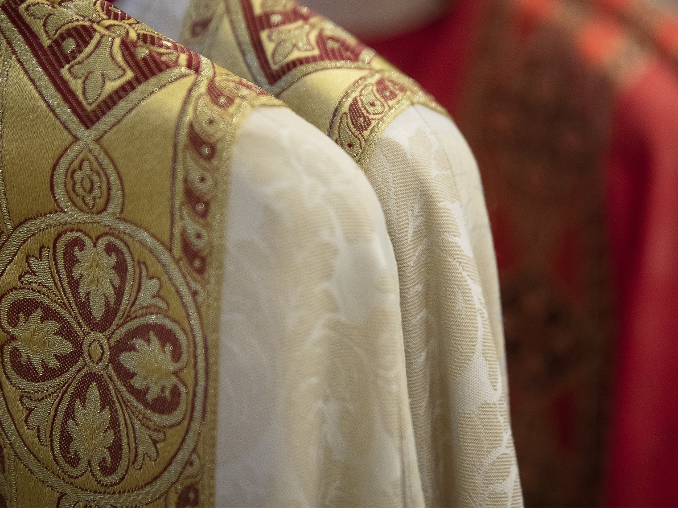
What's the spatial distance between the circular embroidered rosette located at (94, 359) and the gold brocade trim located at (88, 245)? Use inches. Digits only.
3
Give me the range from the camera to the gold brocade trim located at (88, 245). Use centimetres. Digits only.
70
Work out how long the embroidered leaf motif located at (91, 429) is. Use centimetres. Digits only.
5
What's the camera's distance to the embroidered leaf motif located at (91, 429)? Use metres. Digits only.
0.72
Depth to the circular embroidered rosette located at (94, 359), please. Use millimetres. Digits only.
710
